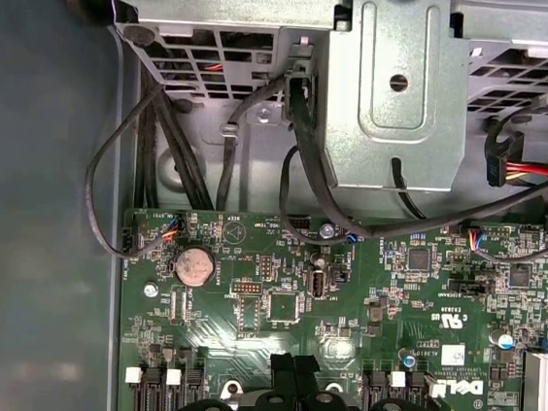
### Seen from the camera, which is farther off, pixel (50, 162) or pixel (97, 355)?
Pixel (97, 355).

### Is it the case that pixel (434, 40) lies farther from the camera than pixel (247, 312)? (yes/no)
No.

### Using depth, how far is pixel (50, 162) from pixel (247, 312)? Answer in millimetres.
121 mm.

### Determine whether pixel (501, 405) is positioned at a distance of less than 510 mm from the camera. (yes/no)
Yes.

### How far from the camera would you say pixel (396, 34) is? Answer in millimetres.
131 mm.

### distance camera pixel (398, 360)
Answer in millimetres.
210 mm.

